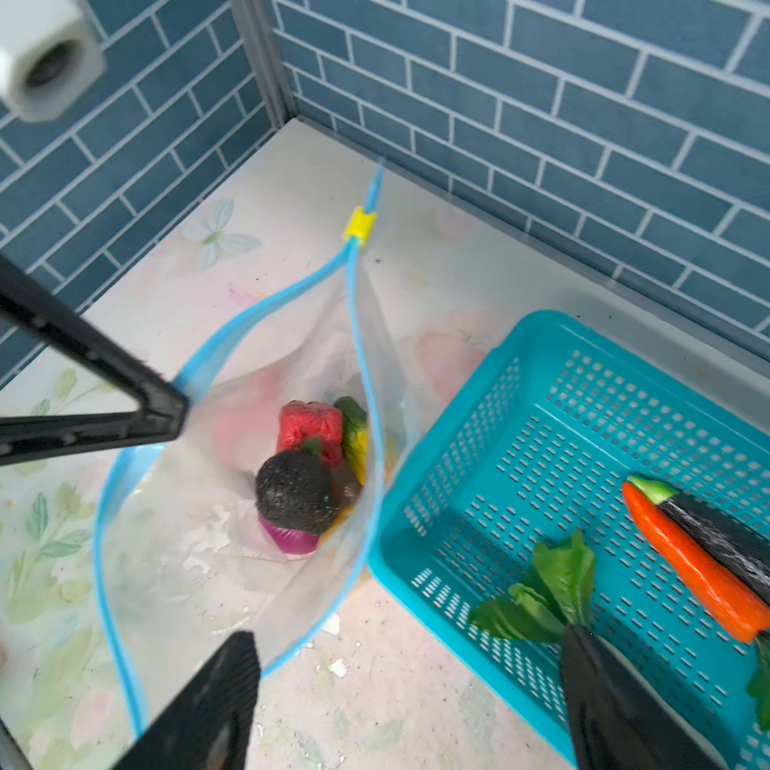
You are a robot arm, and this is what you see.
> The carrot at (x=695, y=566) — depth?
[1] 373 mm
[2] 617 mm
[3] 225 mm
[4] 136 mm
[1]
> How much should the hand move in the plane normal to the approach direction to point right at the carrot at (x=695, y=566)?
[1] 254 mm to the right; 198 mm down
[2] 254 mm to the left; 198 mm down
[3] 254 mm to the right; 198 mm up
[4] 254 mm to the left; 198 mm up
[1]
